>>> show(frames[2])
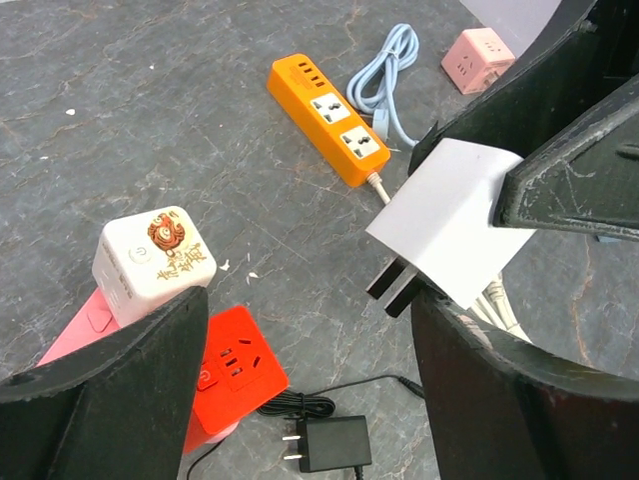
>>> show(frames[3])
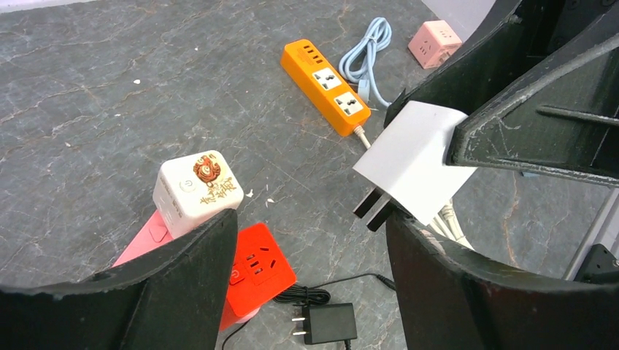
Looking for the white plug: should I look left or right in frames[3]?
Left.
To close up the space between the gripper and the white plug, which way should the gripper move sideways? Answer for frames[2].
Left.
